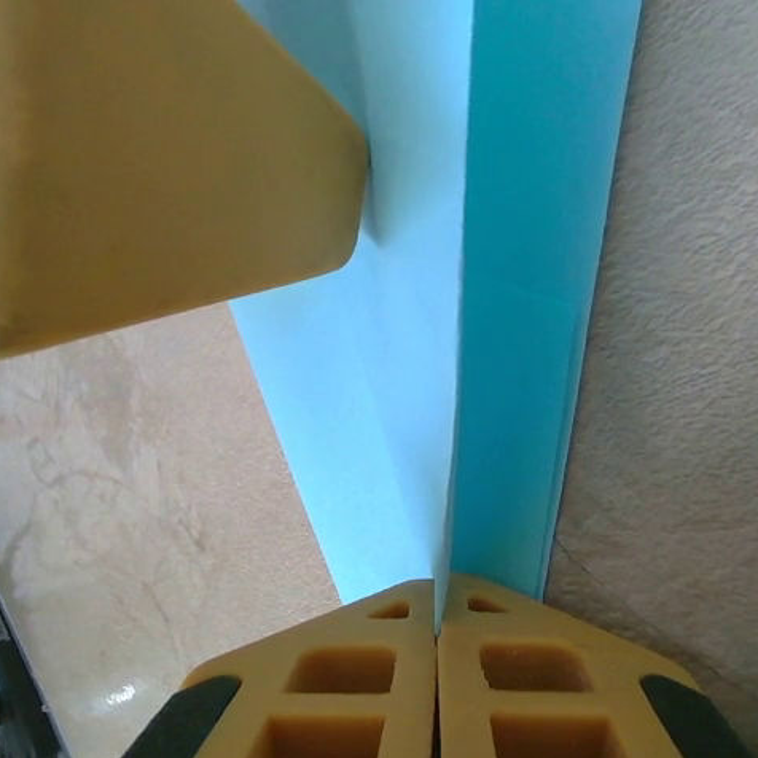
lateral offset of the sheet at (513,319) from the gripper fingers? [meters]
right by 0.008 metres

